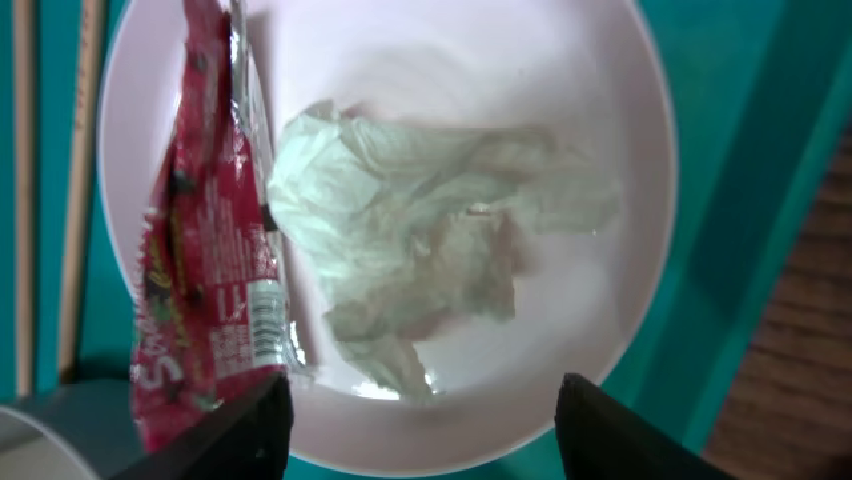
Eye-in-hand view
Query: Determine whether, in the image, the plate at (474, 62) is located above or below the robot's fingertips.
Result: above
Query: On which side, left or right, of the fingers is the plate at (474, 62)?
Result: right
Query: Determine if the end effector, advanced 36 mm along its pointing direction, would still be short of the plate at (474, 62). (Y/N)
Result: Y
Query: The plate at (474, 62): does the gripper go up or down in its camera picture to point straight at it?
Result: up
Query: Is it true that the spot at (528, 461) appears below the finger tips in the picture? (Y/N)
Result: Y
